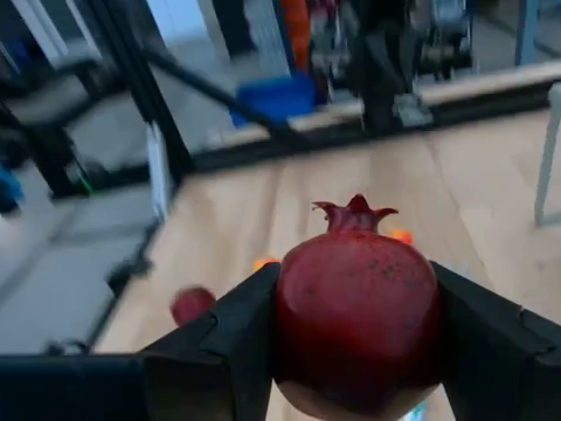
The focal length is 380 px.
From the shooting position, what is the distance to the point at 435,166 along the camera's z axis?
1.725 ft

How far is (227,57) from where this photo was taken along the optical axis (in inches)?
186.63

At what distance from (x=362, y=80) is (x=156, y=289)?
14.19 inches

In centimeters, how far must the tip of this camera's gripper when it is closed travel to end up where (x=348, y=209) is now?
1.9

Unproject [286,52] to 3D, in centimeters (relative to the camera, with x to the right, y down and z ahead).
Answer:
(5.0, -109.7, 261.0)

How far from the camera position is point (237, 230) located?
0.534m

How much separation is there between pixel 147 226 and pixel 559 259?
552 mm

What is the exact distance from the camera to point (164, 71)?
23.31 inches

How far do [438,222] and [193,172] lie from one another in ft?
1.473

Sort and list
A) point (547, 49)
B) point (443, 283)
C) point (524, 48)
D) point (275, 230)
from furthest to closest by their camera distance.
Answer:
point (547, 49) > point (524, 48) > point (275, 230) > point (443, 283)

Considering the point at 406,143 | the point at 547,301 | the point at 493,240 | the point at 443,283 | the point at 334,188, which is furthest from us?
the point at 406,143

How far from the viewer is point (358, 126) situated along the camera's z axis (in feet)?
2.126

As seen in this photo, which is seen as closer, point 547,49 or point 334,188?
point 334,188

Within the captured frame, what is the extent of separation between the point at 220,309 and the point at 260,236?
433 mm

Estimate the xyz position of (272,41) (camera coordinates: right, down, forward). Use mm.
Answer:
(-47, -1172, 2620)

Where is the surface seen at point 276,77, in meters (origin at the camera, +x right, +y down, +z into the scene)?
(-0.024, -0.974, 2.775)

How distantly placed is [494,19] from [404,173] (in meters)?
4.170

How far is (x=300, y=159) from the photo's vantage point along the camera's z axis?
2.132ft

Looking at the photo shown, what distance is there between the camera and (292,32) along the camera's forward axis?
8.213 feet

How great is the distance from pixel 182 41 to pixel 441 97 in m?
5.220

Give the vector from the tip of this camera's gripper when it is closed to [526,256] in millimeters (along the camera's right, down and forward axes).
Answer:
(229, 28, 251)

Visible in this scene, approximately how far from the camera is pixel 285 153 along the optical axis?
0.662 metres

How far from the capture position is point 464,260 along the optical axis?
1.242 feet

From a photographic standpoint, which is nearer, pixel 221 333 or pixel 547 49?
pixel 221 333

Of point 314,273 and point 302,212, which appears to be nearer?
point 314,273

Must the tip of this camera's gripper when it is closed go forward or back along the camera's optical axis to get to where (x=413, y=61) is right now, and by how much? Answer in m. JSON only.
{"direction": "forward", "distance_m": 0.303}

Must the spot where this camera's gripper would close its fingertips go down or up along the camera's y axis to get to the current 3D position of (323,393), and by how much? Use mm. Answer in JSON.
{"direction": "down", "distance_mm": 22}
